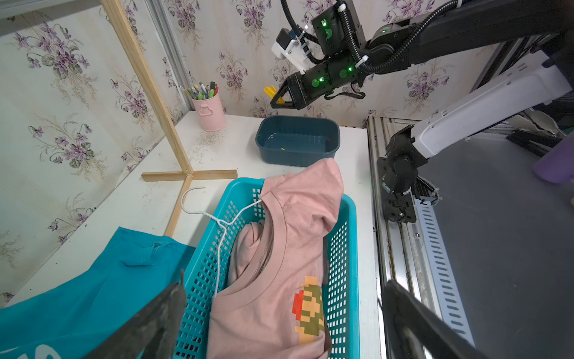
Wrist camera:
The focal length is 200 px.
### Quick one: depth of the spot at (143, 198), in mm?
547 millimetres

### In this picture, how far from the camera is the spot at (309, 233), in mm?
353 millimetres

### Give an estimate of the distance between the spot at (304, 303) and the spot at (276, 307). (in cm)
4.5 centimetres

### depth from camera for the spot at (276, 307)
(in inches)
12.6 inches

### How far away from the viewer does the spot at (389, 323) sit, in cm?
8.9 centimetres

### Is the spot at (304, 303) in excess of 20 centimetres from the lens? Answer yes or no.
yes

